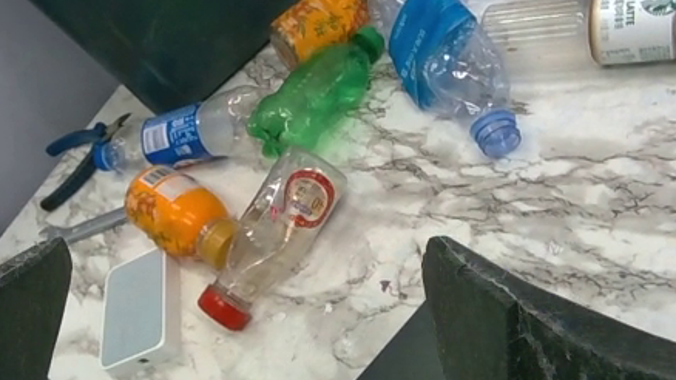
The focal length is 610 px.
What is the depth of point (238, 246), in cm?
47.3
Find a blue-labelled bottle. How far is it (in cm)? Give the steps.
Location: (449, 65)
Edges: (417, 102), (494, 47)
Span in pixels = √((494 − 417)² + (102 − 47)²) = 95 px
Physical span ≈ 7.6 cm
Distance = focal length × physical span / span in pixels = 610 × 7.6 / 95 = 48.8 cm
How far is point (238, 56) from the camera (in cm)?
67.6
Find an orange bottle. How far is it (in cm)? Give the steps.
Location: (189, 223)
Edges: (161, 246), (203, 187)
Span in pixels = √((203 − 161)² + (246 − 187)²) = 72 px
Physical span ≈ 6.3 cm
Distance = focal length × physical span / span in pixels = 610 × 6.3 / 72 = 53.4 cm
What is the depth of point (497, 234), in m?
0.411
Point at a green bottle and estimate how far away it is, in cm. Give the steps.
Location: (329, 85)
Edges: (298, 68), (342, 115)
Span in pixels = √((342 − 298)² + (115 − 68)²) = 64 px
Physical span ≈ 5.7 cm
Distance = focal length × physical span / span in pixels = 610 × 5.7 / 64 = 54.3 cm
